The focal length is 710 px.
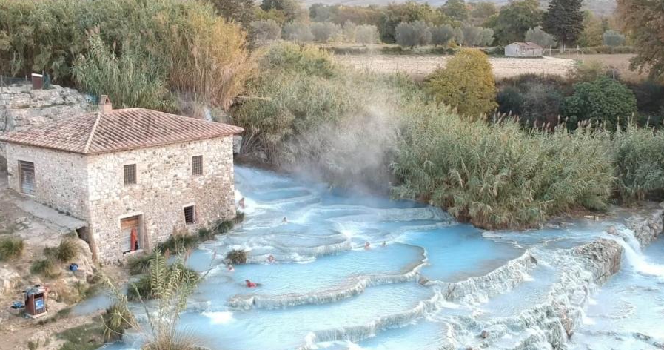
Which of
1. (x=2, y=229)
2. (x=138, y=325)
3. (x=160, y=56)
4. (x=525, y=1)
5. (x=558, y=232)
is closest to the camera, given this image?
(x=138, y=325)

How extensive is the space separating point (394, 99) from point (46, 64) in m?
16.6

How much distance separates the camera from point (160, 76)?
32.3 metres

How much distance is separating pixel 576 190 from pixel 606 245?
3321 mm

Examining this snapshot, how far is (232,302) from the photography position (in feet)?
61.7

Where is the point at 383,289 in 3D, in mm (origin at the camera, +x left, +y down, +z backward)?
(-1460, 3276, -20413)

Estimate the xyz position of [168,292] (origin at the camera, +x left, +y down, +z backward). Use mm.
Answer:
(3788, 2716, -16343)

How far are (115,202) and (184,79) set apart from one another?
1322cm

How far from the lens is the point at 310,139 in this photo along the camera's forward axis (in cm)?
3272

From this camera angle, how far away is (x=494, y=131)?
2863cm

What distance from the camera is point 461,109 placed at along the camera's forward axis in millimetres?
39004

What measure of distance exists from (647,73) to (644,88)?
3215 mm

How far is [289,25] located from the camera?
2328 inches

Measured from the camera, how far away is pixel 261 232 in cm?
2452

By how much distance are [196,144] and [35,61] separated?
12.6 metres

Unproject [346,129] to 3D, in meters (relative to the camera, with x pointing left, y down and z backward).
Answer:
(-0.64, -2.08, -32.56)

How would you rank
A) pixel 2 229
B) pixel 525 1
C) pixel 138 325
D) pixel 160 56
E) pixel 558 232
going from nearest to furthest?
pixel 138 325 → pixel 2 229 → pixel 558 232 → pixel 160 56 → pixel 525 1

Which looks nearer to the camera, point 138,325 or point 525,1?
point 138,325

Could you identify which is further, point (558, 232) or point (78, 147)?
point (558, 232)

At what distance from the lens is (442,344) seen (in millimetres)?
17112

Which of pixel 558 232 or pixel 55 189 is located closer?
pixel 55 189

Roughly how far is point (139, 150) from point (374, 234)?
8669 mm

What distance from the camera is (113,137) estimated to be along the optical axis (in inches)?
845
